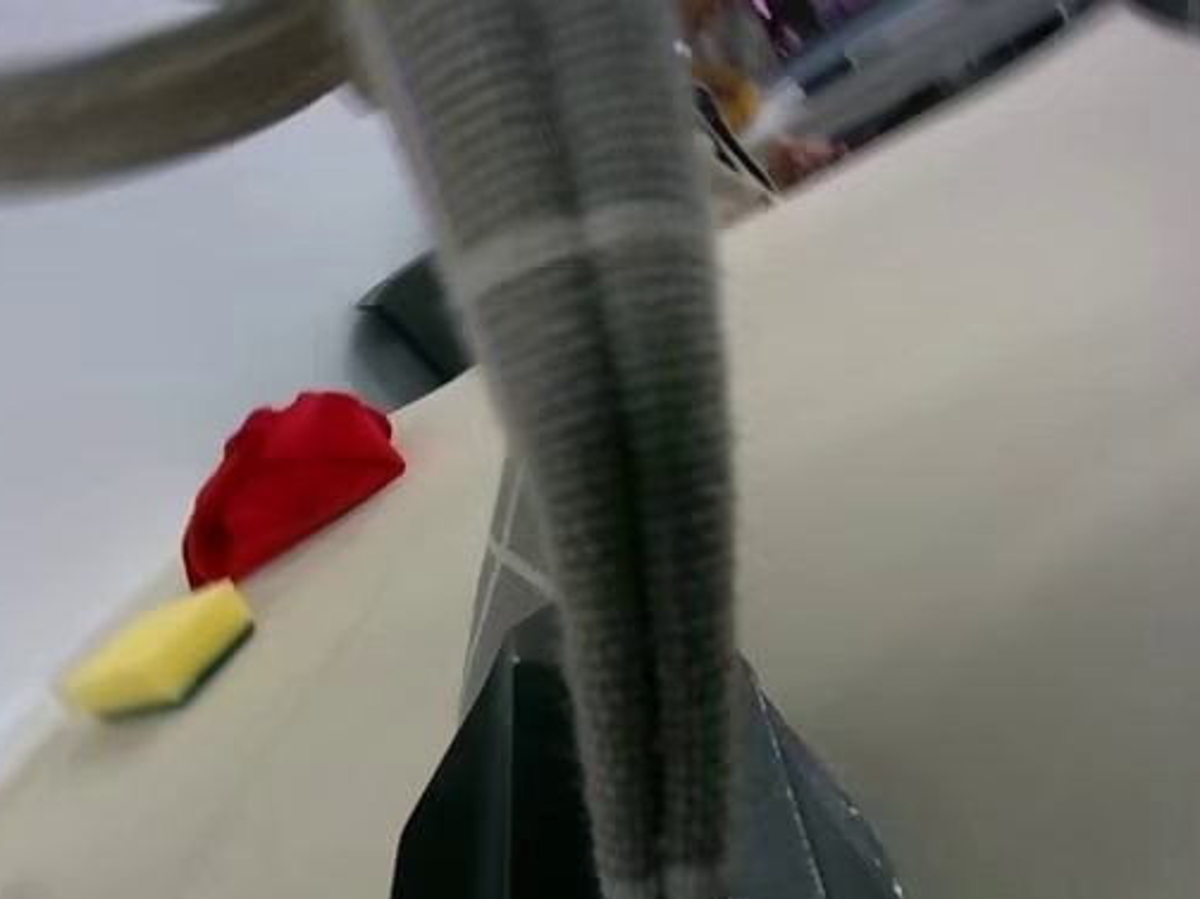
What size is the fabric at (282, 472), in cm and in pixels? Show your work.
Real size ~ 15.8 cm
Edge pixels: (185, 536), (377, 412)
Apparent size = sqrt((377 - 185)**2 + (536 - 412)**2) = 229 px
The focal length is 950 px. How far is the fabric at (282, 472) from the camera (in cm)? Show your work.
Distance = focal length * real size / apparent size = 950 * 15.8 / 229 = 65.5 cm
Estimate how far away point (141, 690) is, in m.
0.495
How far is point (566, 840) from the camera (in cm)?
6.4
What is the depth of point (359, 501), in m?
0.659
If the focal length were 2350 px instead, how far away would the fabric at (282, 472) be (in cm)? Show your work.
Distance = focal length * real size / apparent size = 2350 * 15.8 / 229 = 162.1 cm
